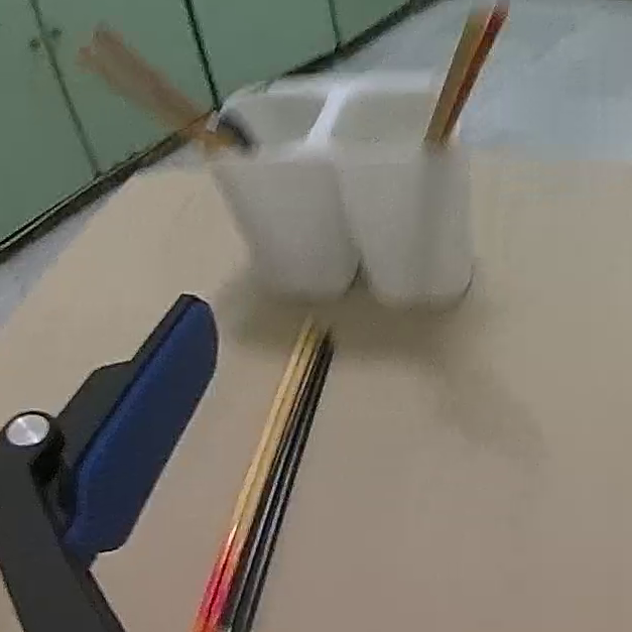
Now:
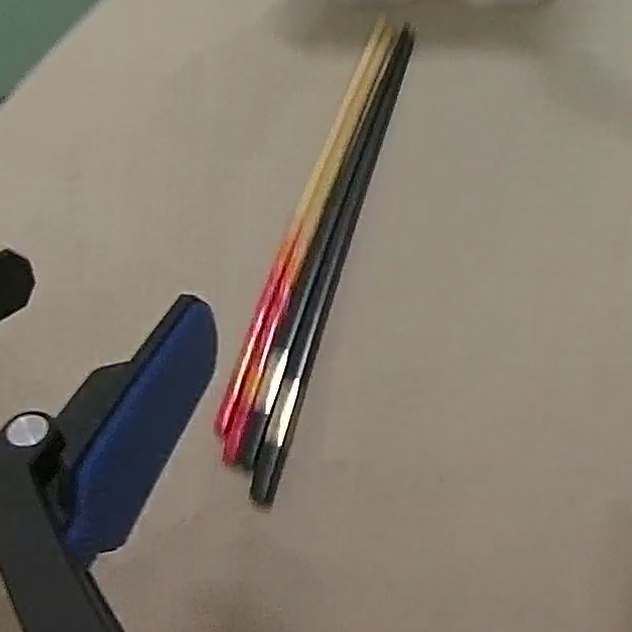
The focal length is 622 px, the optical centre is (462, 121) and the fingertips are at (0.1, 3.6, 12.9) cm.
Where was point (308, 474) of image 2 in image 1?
out of view
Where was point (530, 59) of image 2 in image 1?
[432, 376]
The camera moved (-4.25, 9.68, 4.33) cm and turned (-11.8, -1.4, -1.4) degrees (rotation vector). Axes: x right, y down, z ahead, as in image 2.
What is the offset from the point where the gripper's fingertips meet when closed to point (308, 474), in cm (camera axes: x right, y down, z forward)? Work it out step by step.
In image 1: out of view, so can't triangulate
Depth by eye ~ 14.9 cm
Right of the camera ~ -4.3 cm
Down from the camera ~ 9.9 cm
Offset = (right, down, depth) - fingertips = (-4.3, 9.9, 14.9) - (0.1, 3.6, 12.9) = (-4.4, 6.3, 2.0) cm
Would the fingertips close on that exact spot? no
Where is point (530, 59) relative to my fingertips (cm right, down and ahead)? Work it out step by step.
In image 1: (432, 376)
Lens distortion: too large to triangulate
Depth by eye ~ 28.7 cm
Right of the camera = (x - centre x) * depth / focal length = (530 - 462) * 28.7 / 622 = 3.1 cm
Down from the camera = (y - centre y) * depth / focal length = (59 - 121) * 28.7 / 622 = -2.9 cm
Offset = (right, down, depth) - fingertips = (3.1, -2.9, 28.7) - (0.1, 3.6, 12.9) = (3.0, -6.5, 15.8) cm
Would the fingertips close on that exact spot? no
